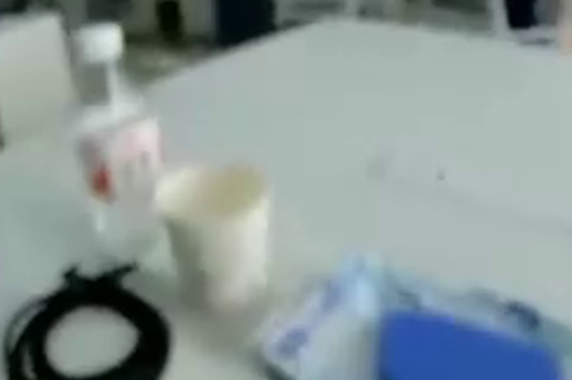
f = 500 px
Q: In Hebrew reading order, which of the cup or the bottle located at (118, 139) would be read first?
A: the cup
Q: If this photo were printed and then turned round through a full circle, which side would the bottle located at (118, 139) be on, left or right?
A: left
